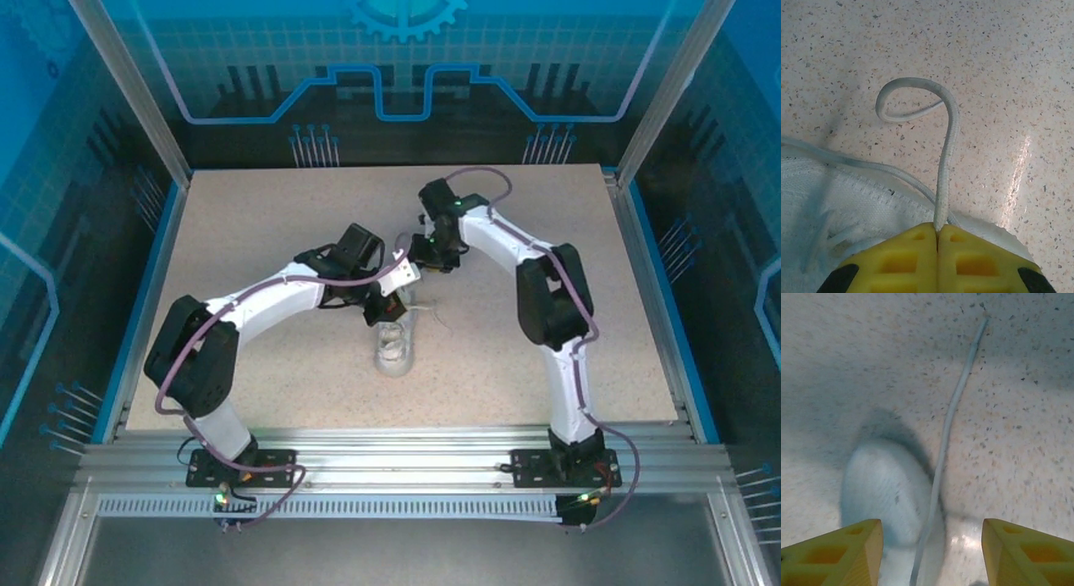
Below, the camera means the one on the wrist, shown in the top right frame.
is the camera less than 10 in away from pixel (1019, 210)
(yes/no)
yes
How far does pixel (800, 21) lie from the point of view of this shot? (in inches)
8.3 in
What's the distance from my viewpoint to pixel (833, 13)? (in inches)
8.5 in
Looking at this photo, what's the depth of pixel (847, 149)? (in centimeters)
19.6 cm
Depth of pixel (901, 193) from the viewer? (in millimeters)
169 mm
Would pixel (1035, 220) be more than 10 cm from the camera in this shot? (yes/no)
yes
